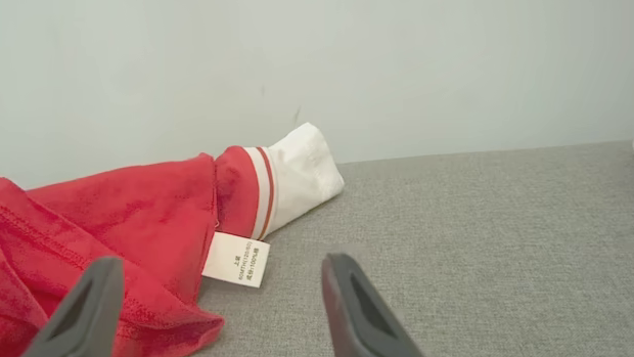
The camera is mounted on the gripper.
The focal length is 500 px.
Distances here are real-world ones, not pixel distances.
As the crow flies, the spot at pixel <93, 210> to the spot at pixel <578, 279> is 24.7 cm.
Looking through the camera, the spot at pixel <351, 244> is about 30.0 cm away.
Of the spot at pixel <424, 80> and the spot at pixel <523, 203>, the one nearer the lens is the spot at pixel <523, 203>.
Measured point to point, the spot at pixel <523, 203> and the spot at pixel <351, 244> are 11.3 cm apart.
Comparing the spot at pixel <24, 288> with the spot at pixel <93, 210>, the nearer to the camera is the spot at pixel <24, 288>.
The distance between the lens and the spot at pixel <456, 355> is 21.5 cm.
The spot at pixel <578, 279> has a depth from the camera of 25.5 cm.
